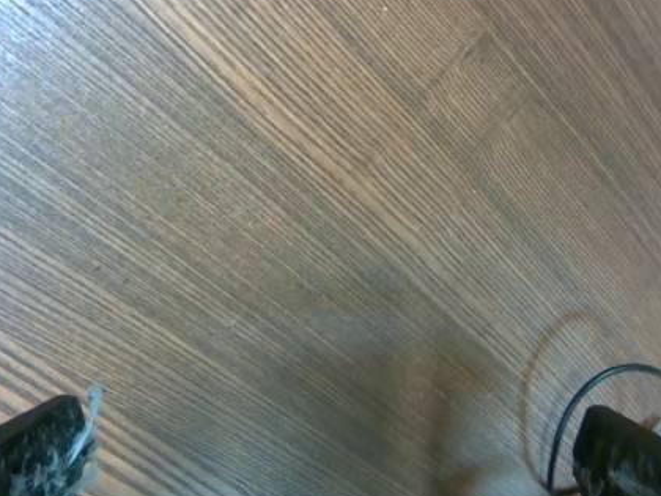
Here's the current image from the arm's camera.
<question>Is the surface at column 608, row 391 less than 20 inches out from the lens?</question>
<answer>yep</answer>
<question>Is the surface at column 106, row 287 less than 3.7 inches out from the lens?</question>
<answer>nope</answer>
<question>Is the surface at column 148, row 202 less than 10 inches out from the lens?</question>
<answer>yep</answer>
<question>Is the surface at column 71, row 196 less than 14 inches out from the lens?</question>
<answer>yep</answer>
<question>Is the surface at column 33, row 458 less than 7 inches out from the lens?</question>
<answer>yep</answer>
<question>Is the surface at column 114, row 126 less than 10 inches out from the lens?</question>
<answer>yep</answer>
